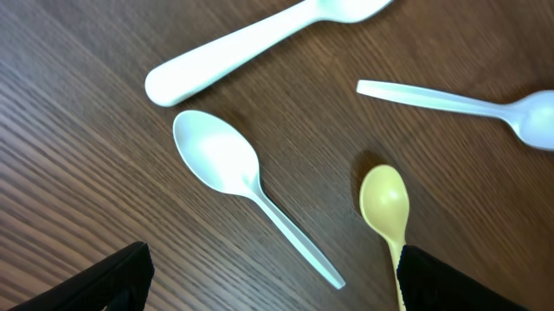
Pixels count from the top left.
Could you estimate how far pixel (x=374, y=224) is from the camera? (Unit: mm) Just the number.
189
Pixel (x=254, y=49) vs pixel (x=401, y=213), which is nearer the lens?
pixel (x=254, y=49)
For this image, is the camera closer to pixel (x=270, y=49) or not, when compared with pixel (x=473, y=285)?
nope
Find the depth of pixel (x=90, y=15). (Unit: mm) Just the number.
149
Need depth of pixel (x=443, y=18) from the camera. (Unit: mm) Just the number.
171
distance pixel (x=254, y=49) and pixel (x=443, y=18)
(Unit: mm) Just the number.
118
